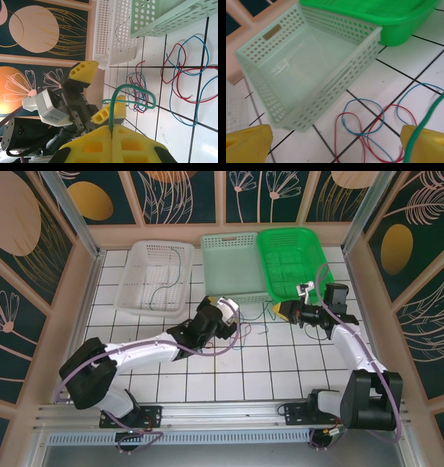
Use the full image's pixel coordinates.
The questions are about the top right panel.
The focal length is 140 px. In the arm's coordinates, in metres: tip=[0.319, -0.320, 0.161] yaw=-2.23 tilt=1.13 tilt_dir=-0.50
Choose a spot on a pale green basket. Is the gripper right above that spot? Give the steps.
Pale green basket: pixel (294, 71)
Spot straight below the gripper: (365, 158)
Gap right in the picture ≈ -0.167 m
Gap up in the picture ≈ 0.220 m
Picture right, in the arm's axes = (cos(yaw), sin(yaw)) = (cos(-2.23), sin(-2.23)) = (-0.612, -0.790)
Picture up, in the arm's axes = (-sin(yaw), cos(yaw)) = (0.790, -0.612)
Move = gap right × picture right + gap up × picture up = -0.167 × (-0.612, -0.790) + 0.220 × (0.790, -0.612) = (0.276, -0.003) m
Goal = tip + move = (0.319, -0.320) + (0.276, -0.003) = (0.595, -0.323) m
Length of the move = √(0.276² + (-0.003)²) = 0.276 m
Lined up (within 0.02 m)? 0.276 ≥ 0.02, so no
